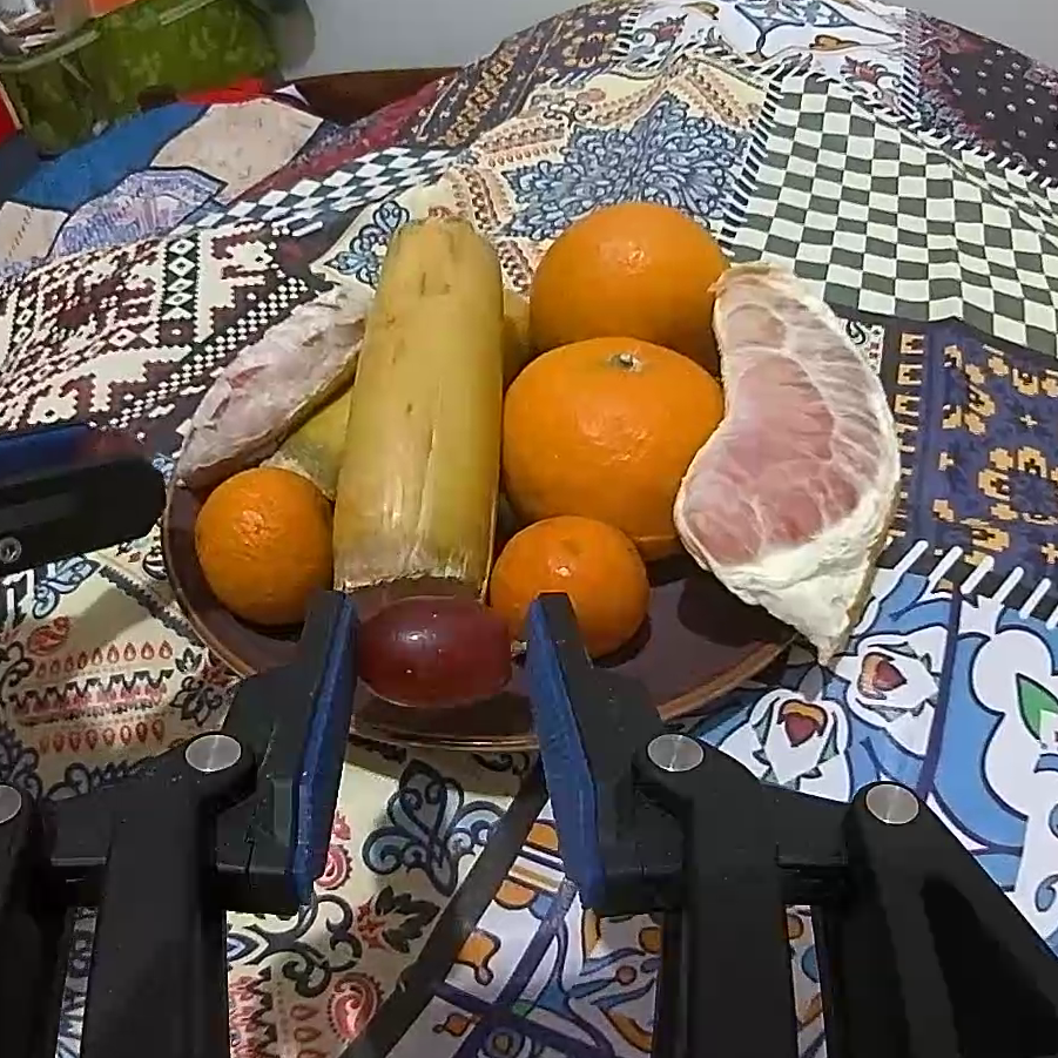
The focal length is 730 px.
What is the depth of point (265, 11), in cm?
142.0
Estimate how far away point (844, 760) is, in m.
0.13
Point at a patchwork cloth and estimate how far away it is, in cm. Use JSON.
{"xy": [1038, 444], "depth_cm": 17.9}
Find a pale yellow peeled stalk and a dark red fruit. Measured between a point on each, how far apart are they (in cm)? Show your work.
Pale yellow peeled stalk: pixel (418, 482), depth ≈ 15.2 cm
Dark red fruit: pixel (425, 651), depth ≈ 11.5 cm
Gap across the image ≈ 2.6 cm
Depth gap = 15.2 - 11.5 = 3.7 cm
Straight-line distance = sqrt(gap across the image^2 + depth gap^2) = sqrt(2.6^2 + 3.7^2) = 4.5 cm
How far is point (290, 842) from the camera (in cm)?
6.9
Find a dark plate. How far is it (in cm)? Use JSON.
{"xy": [705, 640], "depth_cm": 14.9}
